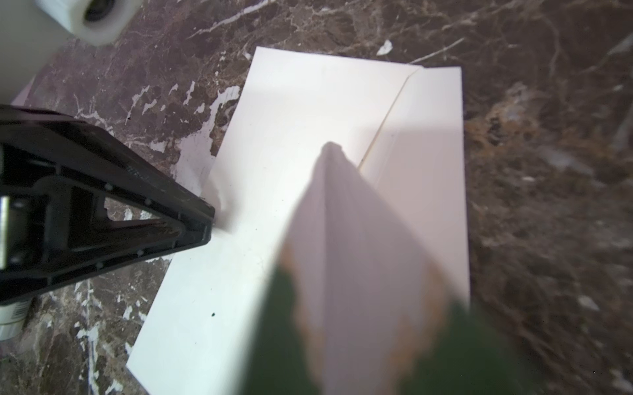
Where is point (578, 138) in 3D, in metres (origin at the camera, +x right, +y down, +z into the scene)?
(0.095, -0.020, 0.080)

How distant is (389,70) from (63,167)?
0.147 m

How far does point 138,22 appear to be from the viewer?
9.87 inches

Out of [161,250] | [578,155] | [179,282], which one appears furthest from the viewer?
[179,282]

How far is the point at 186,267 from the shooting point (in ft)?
0.483

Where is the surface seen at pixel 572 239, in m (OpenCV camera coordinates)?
(0.088, 0.013, 0.076)

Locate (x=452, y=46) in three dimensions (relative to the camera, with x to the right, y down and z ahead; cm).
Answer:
(6.5, -6.7, 10.4)

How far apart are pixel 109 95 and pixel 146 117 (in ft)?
0.302

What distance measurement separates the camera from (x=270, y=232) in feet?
0.411

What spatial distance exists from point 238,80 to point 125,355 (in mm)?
200

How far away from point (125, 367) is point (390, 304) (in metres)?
0.188

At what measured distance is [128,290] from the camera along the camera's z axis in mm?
168

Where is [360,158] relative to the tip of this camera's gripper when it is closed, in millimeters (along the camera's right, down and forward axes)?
(24, -69, 17)

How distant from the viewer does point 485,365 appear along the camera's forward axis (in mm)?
78

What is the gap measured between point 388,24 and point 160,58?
21.6 centimetres

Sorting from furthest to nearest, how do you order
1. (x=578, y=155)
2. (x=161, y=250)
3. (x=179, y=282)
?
(x=179, y=282) → (x=161, y=250) → (x=578, y=155)

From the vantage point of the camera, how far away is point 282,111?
139mm

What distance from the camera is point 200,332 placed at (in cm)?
13.3

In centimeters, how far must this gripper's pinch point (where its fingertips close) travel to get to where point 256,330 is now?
4.0

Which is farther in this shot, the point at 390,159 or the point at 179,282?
the point at 179,282

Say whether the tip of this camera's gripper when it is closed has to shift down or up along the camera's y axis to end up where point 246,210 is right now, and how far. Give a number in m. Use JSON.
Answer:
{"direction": "up", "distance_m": 0.043}

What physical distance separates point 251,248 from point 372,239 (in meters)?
0.069

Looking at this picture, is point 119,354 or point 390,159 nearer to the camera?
point 390,159

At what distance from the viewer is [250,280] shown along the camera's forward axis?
0.125 meters

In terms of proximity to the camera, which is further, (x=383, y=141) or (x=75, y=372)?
(x=75, y=372)

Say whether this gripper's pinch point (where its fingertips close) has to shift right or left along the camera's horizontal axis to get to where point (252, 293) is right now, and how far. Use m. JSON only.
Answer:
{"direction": "left", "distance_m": 0.034}

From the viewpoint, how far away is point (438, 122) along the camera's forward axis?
0.330 ft
